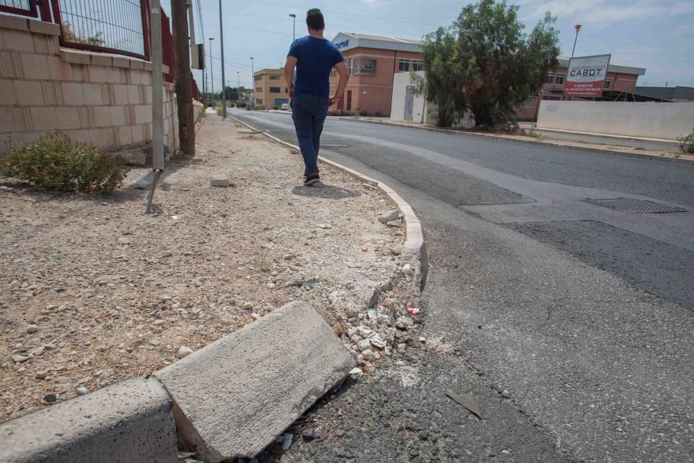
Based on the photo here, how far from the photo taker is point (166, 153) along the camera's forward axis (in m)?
7.24

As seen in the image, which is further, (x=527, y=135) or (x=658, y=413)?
(x=527, y=135)

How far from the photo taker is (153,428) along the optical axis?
5.29 feet

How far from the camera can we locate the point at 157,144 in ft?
14.8

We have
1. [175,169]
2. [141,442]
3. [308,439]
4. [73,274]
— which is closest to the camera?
[141,442]

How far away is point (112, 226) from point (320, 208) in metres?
2.14

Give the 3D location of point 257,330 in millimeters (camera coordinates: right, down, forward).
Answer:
(-461, 509, 2209)

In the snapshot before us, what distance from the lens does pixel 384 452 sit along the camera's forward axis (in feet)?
5.95

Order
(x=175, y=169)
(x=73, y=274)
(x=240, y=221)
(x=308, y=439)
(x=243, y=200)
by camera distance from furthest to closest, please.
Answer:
(x=175, y=169) > (x=243, y=200) > (x=240, y=221) > (x=73, y=274) > (x=308, y=439)

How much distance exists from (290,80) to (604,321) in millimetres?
4478

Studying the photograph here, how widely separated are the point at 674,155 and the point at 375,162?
10.7 metres

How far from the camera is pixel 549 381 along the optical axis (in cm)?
226

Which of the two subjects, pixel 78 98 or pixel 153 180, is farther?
pixel 78 98

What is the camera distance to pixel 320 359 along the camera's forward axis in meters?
2.18

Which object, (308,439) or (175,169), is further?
(175,169)

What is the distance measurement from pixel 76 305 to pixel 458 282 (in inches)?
104

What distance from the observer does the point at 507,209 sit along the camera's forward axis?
18.2 feet

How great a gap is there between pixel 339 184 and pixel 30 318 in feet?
14.7

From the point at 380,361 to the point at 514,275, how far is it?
1711mm

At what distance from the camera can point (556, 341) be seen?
2629 mm

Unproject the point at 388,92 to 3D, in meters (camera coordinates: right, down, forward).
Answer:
(5.33, -17.91, 55.19)

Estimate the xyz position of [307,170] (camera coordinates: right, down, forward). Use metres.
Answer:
(-0.54, -0.85, 5.92)

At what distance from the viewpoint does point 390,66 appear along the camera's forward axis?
55188mm
